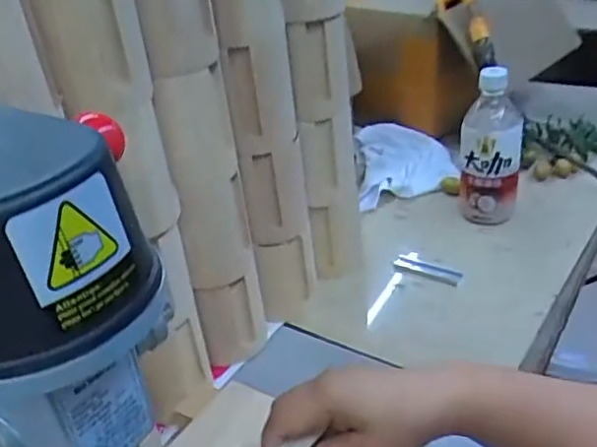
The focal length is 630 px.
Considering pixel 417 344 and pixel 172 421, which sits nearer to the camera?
pixel 172 421

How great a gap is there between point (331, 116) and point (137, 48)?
0.792ft

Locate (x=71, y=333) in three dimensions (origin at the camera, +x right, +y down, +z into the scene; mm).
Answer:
(-77, 37, 214)

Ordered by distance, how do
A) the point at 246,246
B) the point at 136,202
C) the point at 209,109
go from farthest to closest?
the point at 246,246 → the point at 209,109 → the point at 136,202

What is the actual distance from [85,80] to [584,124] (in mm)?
875

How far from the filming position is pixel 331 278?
705 mm

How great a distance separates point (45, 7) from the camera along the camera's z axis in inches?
14.76

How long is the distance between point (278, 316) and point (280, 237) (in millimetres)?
95

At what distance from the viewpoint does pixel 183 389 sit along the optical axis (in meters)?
0.553

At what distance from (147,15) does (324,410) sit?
0.291 m

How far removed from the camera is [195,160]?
1.667 feet

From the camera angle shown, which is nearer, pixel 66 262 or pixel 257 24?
pixel 66 262

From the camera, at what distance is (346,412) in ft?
1.225

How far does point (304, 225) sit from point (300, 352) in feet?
0.421

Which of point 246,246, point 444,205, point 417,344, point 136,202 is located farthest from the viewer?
point 444,205

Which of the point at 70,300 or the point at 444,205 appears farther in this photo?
the point at 444,205

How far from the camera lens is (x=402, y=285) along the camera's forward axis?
698mm

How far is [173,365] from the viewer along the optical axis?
21.39 inches

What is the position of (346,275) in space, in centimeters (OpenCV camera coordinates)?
(5.3, 5.8, 70.3)

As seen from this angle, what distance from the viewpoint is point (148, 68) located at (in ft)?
1.469

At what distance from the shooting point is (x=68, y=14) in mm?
383

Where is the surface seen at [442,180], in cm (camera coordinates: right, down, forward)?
(19.8, -5.9, 86.4)

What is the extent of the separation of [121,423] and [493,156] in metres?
0.585
